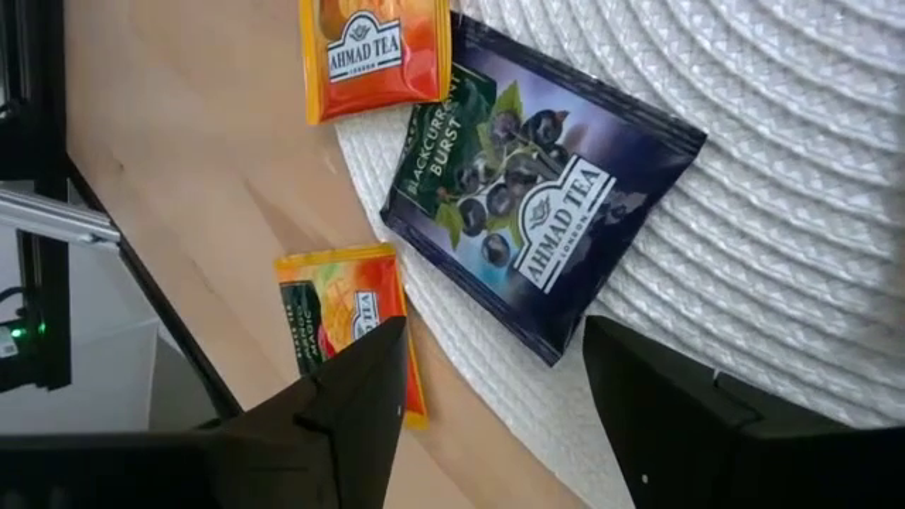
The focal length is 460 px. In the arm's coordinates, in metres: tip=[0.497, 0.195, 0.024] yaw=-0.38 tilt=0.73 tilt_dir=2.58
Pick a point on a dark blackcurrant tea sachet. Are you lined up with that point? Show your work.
Dark blackcurrant tea sachet: pixel (545, 212)
Going straight down, the gripper lands at: (544, 314)
Error right in the picture ~ -0.001 m
Error up in the picture ~ 0.027 m
Picture right, in the arm's axes = (cos(yaw), sin(yaw)) = (cos(-0.38), sin(-0.38)) = (0.929, -0.371)
Picture up, in the arm's axes = (-sin(yaw), cos(yaw)) = (0.371, 0.929)
Move = error right * picture right + error up * picture up = -0.001 * (0.929, -0.371) + 0.027 * (0.371, 0.929) = (0.009, 0.025) m
Goal = tip + move = (0.497, 0.195) + (0.009, 0.025) = (0.506, 0.220) m
Distance to move = sqrt(0.009**2 + 0.025**2) = 0.027 m
Lined up (within 0.02 m)? 0.027 >= 0.02, so no
